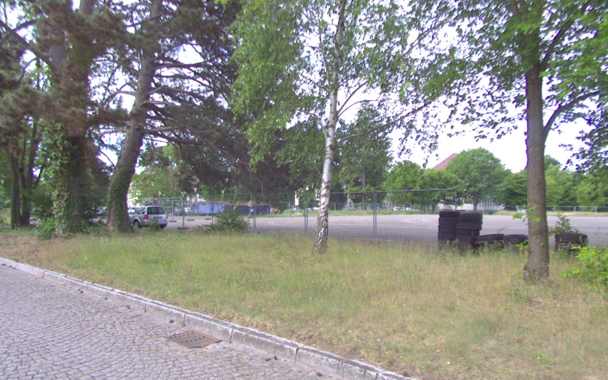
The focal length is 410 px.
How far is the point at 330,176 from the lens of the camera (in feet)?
31.8

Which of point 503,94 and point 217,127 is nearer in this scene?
point 503,94

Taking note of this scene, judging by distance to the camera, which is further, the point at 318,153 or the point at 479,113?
the point at 318,153

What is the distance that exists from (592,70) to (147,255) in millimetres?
8701

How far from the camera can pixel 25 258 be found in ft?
35.4

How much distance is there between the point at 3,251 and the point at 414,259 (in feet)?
40.3

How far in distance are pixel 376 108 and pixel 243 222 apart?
9145 mm

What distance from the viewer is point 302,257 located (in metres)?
8.86

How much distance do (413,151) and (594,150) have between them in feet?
12.6

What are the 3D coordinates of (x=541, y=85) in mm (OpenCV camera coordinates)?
(3629, -1541, 6273)

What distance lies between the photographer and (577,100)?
6.48 meters

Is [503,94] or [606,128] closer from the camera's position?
[503,94]

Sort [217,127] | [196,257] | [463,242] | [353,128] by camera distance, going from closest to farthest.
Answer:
[196,257] → [353,128] → [463,242] → [217,127]

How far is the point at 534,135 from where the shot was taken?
625cm

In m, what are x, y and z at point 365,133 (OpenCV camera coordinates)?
(1.79, -1.57, 11.77)

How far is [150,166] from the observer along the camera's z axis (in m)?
22.2

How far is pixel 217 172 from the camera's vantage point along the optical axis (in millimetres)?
22841

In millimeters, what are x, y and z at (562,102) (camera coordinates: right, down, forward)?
(4164, -1365, 6613)

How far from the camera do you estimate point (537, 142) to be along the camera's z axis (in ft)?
20.6

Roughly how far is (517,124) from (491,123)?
0.44 metres

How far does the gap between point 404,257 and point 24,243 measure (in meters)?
12.5

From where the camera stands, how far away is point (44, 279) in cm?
883

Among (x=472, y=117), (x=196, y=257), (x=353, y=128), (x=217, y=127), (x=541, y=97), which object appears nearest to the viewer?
(x=541, y=97)
